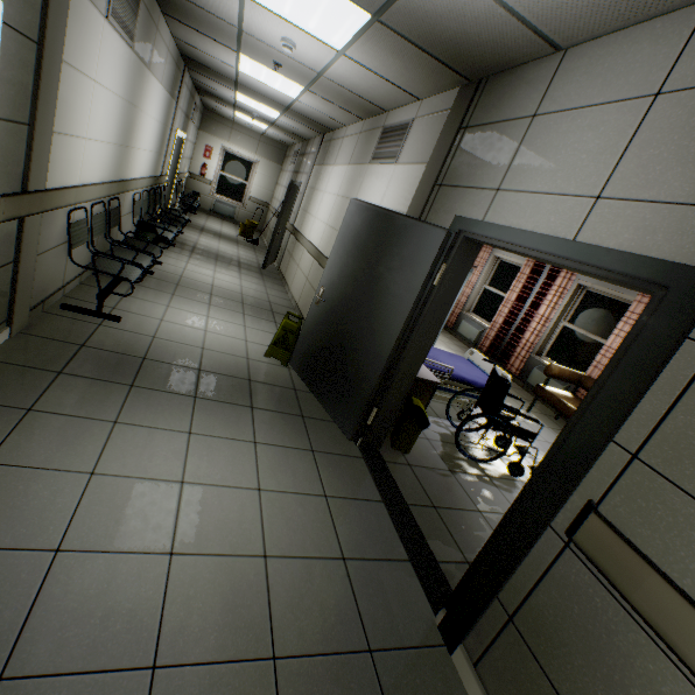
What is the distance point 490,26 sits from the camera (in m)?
2.40

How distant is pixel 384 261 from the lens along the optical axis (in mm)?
3392

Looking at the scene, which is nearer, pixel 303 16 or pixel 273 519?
pixel 273 519

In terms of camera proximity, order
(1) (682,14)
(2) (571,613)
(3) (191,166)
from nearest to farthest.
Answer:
(2) (571,613), (1) (682,14), (3) (191,166)

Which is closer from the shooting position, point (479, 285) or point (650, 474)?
point (650, 474)

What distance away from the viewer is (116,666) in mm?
1456

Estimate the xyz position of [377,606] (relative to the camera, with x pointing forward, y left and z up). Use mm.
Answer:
(2131, -163, -1456)

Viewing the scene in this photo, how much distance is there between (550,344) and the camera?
783 cm

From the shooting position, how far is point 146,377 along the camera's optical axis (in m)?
3.21

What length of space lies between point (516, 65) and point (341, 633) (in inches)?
150

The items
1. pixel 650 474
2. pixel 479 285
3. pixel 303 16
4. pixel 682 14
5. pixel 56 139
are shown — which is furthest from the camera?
pixel 479 285

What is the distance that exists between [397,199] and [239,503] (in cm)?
334

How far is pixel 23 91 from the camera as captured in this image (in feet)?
7.48

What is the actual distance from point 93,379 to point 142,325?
4.03 feet

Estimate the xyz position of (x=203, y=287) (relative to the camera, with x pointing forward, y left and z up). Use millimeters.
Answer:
(5960, 2337, 977)

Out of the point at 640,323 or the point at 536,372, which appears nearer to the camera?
the point at 640,323

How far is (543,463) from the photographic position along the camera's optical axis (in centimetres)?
185

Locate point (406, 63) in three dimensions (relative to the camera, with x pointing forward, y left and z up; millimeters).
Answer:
(3365, -532, 2592)

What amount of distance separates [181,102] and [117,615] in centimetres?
931

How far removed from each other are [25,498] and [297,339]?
288 centimetres

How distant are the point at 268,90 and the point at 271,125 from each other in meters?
4.25

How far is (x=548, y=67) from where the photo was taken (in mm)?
2458

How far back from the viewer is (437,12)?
2.46 meters
